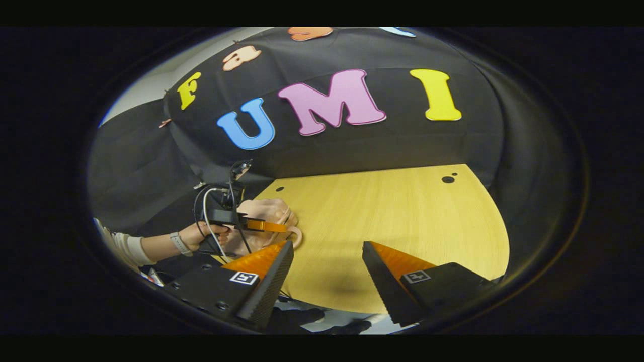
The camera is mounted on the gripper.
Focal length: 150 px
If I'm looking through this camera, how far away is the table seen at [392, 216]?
18.7 inches
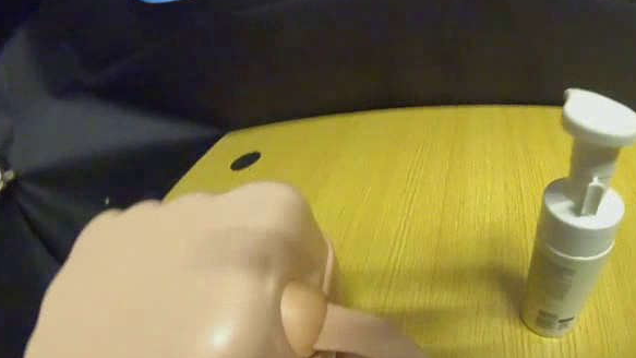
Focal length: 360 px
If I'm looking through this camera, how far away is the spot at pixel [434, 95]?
20.7 inches
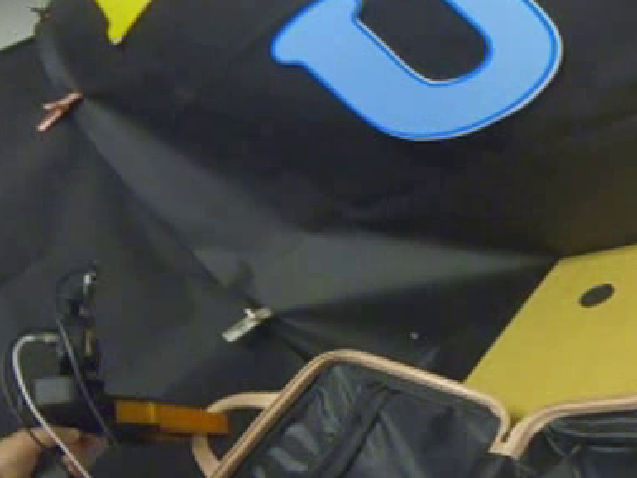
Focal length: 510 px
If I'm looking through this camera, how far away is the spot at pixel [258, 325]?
32.3 inches
